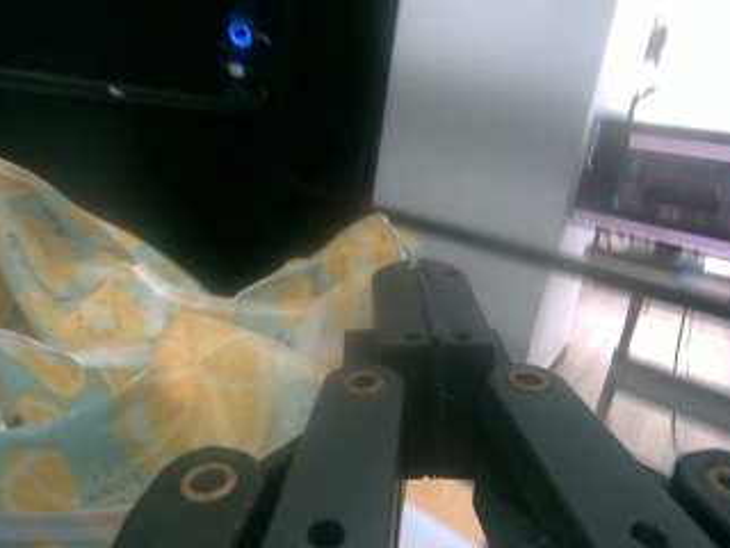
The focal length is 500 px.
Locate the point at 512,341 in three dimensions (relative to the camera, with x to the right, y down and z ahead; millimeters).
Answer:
(556, 254, 1863)

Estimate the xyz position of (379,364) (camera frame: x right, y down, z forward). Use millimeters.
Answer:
(2, 15, 81)

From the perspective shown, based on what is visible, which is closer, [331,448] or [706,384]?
[331,448]

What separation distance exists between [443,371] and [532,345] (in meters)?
1.924

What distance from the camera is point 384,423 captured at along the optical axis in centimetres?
6.3

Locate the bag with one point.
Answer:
(117, 366)

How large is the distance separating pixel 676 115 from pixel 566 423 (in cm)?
139.3

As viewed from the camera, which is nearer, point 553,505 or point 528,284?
point 553,505

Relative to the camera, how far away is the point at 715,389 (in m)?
1.551

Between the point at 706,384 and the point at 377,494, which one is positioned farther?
the point at 706,384

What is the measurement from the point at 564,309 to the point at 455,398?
236.7 cm

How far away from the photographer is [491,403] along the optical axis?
68 mm

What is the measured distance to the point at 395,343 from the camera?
0.262ft

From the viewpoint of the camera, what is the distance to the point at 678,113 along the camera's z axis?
1177 mm

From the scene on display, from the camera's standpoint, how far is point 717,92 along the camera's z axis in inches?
44.43

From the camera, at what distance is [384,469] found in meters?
0.057

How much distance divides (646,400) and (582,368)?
0.775 metres

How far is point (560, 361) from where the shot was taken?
2.452 m
